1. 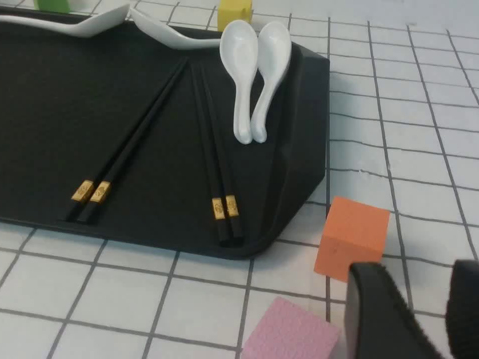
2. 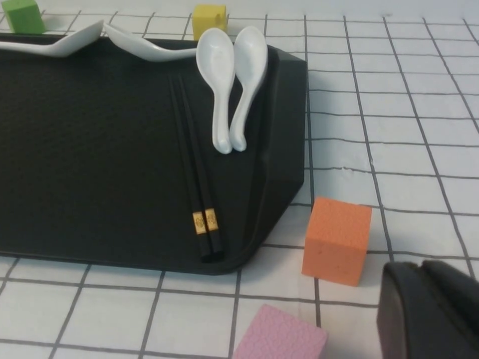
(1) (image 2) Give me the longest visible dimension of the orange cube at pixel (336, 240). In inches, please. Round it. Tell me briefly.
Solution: close to 2 inches
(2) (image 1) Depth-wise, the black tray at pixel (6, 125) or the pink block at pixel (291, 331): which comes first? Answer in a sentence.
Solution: The pink block is nearer the lens.
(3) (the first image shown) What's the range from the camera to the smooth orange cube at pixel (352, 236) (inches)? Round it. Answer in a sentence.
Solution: It's roughly 10 inches from the lens.
